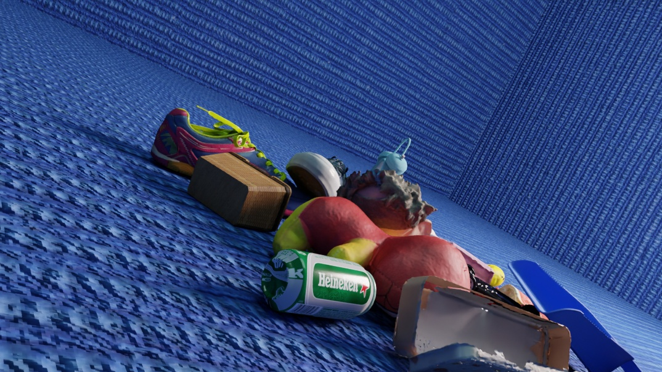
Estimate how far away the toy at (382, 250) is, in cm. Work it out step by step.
Endpoints: (292, 213), (468, 286)
Physical size ≈ 20.7 cm
Size in pixels = √((468 − 292)² + (286 − 213)²) = 191 px
Focal length ≈ 570 px
Distance from the camera = focal length × physical size / size in pixels = 570 × 20.7 / 191 = 61.8 cm
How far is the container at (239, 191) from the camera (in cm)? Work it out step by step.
Endpoints: (194, 167), (281, 218)
Physical size ≈ 12.1 cm
Size in pixels = √((281 − 194)² + (218 − 167)²) = 101 px
Distance from the camera = focal length × physical size / size in pixels = 570 × 12.1 / 101 = 68.3 cm
